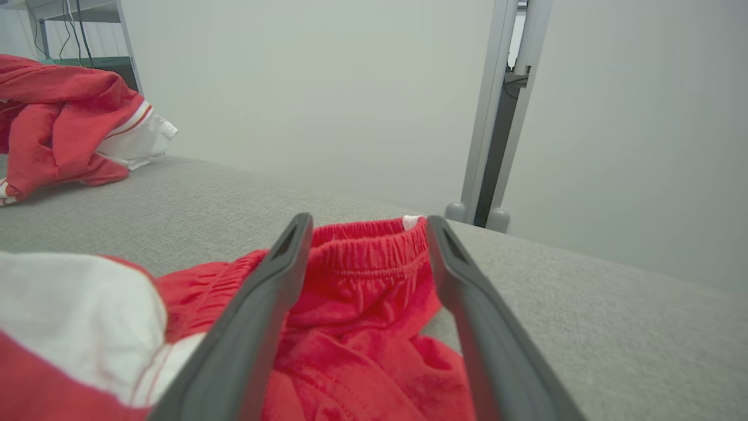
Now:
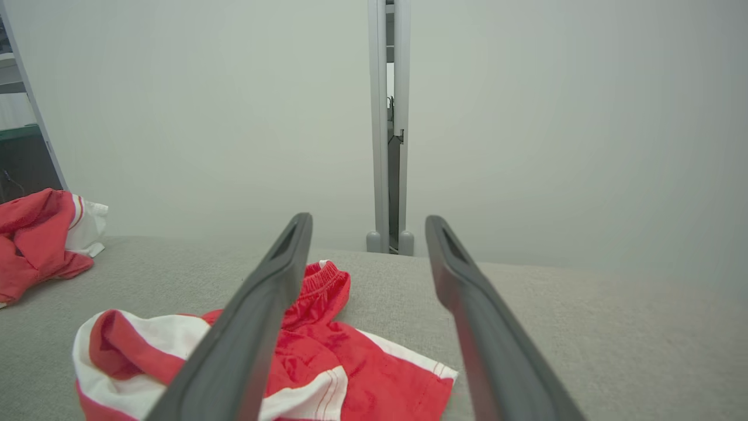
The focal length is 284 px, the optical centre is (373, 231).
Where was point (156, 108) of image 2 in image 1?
[236, 23]
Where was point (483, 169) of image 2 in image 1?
[642, 139]
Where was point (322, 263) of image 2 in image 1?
[410, 220]
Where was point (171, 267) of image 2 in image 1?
[205, 193]
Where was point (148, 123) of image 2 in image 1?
[226, 41]
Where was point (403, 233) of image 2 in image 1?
[496, 210]
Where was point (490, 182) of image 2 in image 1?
[647, 159]
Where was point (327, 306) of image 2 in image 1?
[414, 300]
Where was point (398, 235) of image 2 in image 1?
[489, 212]
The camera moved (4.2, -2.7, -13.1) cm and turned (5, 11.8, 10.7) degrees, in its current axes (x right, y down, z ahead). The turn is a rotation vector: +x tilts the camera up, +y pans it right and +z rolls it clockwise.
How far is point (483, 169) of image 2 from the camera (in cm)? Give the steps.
In image 1: (642, 139)
Lens distortion: too large to triangulate
Estimated depth ≈ 64.3 cm
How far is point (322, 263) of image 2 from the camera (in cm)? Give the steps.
In image 1: (410, 220)
Lens distortion: small
With the camera's turn undone = (410, 220) rotated by (-5, -11.8, -10.7) degrees = (351, 244)
Disparity in x = 351 − 322 = 29 px
Pixels from centre = 351 − 373 = -22 px
Depth = (focal length × move right − pixels from centre × move ahead) ÷ disparity = (284 × 4.2 − (-22) × (-13.1)) ÷ 29 = (1192.8 − 288.2) ÷ 29 = 904.6 ÷ 29 = 31.2 cm
